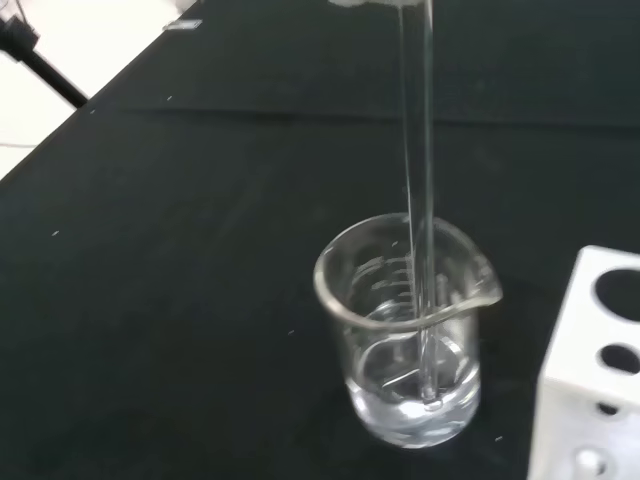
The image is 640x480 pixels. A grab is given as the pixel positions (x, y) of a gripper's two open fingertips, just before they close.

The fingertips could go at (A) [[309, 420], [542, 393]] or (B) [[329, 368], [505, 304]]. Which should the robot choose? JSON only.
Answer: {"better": "B", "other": "slips"}

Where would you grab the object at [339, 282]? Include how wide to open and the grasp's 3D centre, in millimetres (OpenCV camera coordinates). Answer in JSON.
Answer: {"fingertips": [[309, 323], [512, 299]], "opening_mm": 90, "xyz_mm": [38, 32, 273]}

